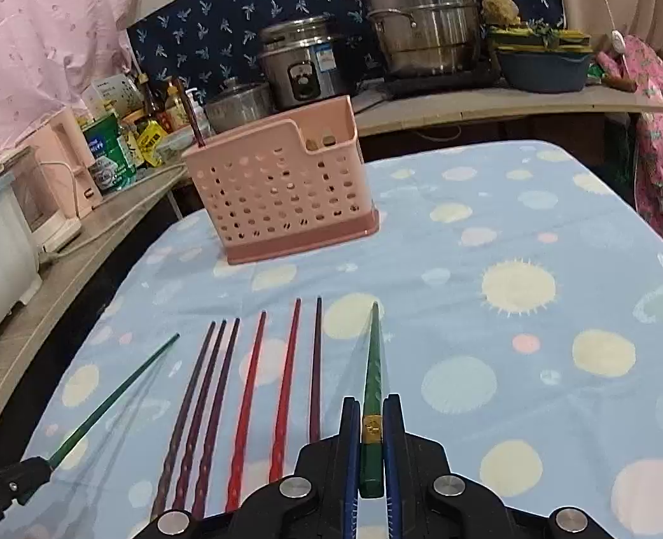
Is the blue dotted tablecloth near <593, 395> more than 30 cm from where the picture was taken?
No.
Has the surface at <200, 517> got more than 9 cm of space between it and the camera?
Yes.
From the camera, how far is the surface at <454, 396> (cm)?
About 23.3 cm from the camera.
